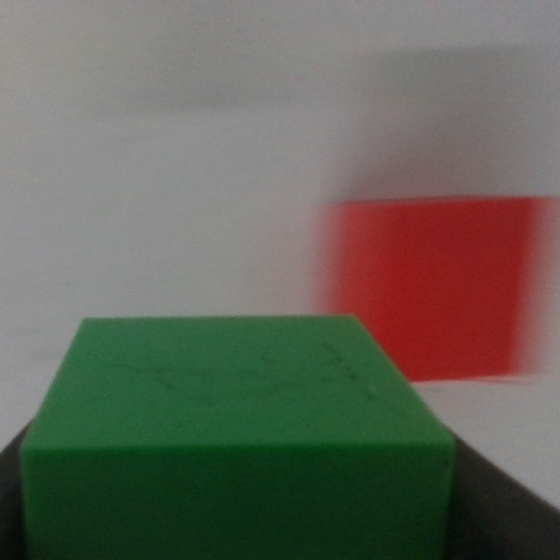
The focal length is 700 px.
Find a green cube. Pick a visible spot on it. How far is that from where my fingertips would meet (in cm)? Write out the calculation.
Where the fingertips would meet: pixel (233, 452), depth: about 11.9 cm
Green cube: pixel (237, 441), depth: about 9.4 cm
Forward = object depth - fingertip depth = 9.4 - 11.9 = -2.5 cm
Right of the fingertips: about 0.0 cm
Down from the fingertips: about -0.8 cm
Total distance = sqrt(forward^2 + right^2 + down^2) = sqrt((-2.5)^2 + 0.0^2 + (-0.8)^2) = 2.6 cm
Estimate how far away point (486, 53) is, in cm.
23.1
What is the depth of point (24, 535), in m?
0.090
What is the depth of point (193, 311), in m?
0.236
